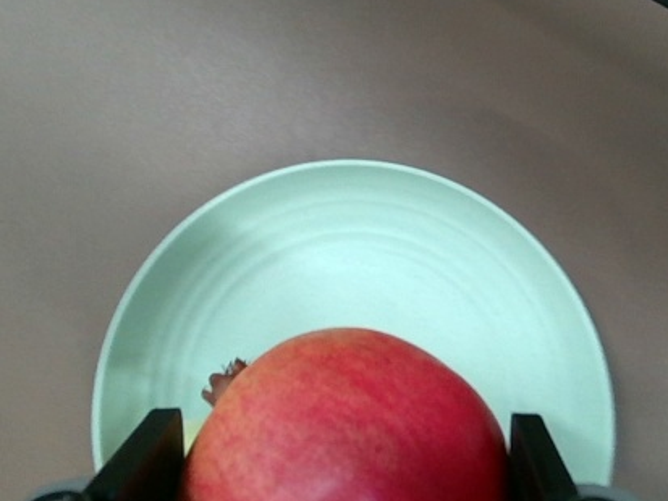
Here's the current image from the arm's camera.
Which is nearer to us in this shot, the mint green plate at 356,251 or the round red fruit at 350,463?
round red fruit
